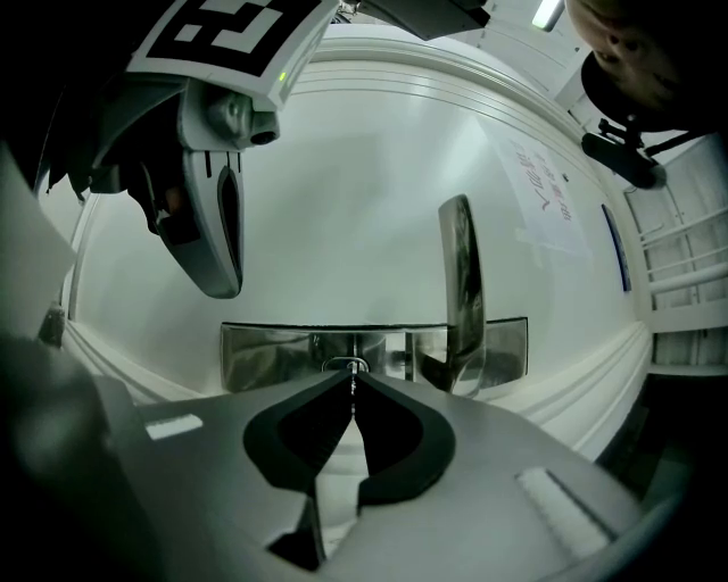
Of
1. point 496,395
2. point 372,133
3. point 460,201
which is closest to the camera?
point 460,201

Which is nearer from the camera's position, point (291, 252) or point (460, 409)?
point (460, 409)

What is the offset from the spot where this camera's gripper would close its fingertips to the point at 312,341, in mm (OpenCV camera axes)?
(-39, -4, 41)

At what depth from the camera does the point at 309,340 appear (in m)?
0.15

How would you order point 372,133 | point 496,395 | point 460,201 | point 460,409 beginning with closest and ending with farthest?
point 460,409 < point 460,201 < point 496,395 < point 372,133

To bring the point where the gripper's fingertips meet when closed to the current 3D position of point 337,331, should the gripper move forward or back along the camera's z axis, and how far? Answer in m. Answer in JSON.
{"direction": "forward", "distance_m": 0.044}

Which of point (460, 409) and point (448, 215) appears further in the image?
point (448, 215)

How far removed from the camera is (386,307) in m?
0.16

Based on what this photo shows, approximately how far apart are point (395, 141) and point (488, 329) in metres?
0.26

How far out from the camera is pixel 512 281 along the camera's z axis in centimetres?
16.8

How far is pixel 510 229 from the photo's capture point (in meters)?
0.18

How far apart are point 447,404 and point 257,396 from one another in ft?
0.30

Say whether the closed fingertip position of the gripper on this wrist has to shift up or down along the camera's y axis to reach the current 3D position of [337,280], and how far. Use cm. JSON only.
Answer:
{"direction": "up", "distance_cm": 6.0}

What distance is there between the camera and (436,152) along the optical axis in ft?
0.64

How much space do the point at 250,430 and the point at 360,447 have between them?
108 millimetres

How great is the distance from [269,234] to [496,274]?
259mm

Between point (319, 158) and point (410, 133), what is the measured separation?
0.462 feet

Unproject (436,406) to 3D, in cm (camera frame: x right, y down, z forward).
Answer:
(3.3, 5.4, 6.5)

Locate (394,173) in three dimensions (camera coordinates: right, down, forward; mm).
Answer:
(37, -138, 184)

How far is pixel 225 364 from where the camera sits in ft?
0.46

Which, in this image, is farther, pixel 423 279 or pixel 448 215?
pixel 423 279

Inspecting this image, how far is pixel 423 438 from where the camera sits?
4.6cm

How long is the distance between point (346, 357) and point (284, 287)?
0.292ft

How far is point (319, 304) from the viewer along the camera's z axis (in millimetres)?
158

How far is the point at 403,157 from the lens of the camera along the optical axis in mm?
189

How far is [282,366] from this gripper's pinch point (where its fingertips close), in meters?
0.08

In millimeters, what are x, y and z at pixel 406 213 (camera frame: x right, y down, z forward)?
(47, -81, 176)
